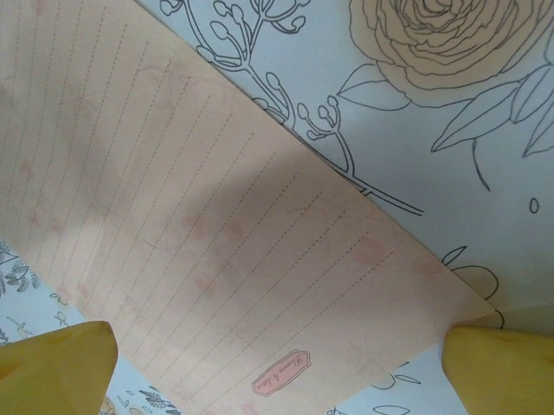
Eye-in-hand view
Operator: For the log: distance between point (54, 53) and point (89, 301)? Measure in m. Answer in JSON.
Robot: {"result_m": 0.105}
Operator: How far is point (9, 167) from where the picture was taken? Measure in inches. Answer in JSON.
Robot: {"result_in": 5.6}
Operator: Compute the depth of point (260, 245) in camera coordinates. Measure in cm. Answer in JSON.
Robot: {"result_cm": 10.3}
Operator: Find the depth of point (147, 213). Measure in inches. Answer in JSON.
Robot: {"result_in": 4.7}
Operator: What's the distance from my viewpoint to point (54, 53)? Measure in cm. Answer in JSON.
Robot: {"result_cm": 11.0}
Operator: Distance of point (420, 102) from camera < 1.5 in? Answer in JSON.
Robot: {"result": false}
